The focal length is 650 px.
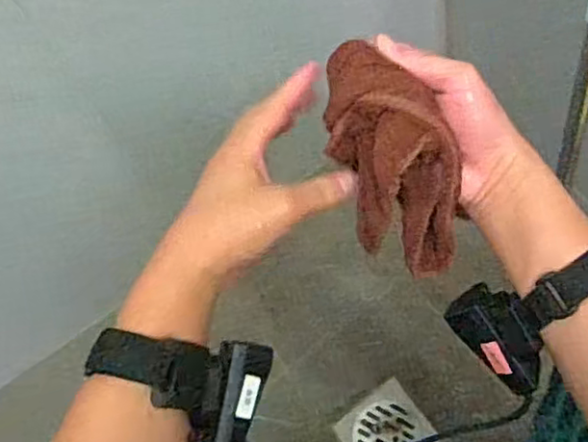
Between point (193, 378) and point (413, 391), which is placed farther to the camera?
point (413, 391)

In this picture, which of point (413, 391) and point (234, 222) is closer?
point (234, 222)

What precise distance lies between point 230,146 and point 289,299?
0.46 m

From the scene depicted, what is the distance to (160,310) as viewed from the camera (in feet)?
1.23

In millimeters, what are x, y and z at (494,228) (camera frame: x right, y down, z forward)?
(128, 5, 401)

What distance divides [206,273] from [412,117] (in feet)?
0.48

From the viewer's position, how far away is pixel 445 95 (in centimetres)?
38.2

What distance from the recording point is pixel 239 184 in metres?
0.41

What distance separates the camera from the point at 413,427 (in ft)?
2.64

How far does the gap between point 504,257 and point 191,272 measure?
0.626ft

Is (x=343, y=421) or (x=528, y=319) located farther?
(x=343, y=421)

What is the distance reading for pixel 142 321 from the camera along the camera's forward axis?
372 millimetres

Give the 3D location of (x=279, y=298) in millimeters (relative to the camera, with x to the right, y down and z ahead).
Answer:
(-15, 97, 855)

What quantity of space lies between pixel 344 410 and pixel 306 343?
9.5 cm

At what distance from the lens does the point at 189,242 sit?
390 mm

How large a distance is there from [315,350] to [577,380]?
0.49 m

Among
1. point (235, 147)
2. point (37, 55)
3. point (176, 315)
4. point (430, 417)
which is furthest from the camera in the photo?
point (430, 417)

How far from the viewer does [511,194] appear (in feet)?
1.28

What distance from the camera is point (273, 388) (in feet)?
2.74

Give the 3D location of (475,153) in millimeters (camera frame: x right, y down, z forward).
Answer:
(114, -42, 392)

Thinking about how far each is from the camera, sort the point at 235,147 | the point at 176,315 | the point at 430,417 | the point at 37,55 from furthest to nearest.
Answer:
the point at 430,417
the point at 37,55
the point at 235,147
the point at 176,315

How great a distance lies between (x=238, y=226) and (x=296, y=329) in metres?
0.48

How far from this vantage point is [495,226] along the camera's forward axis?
400 millimetres
